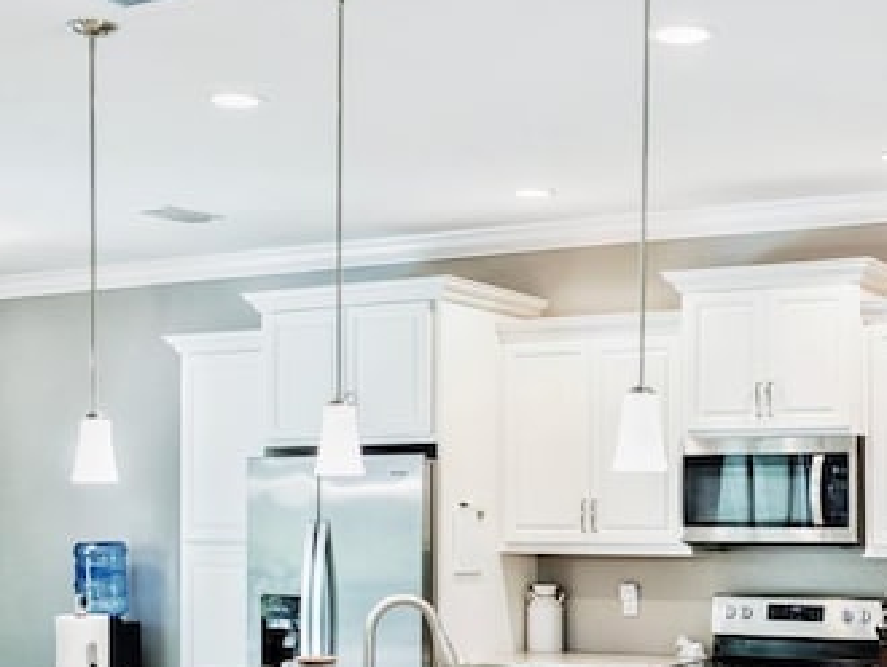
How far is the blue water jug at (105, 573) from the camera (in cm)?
781.6
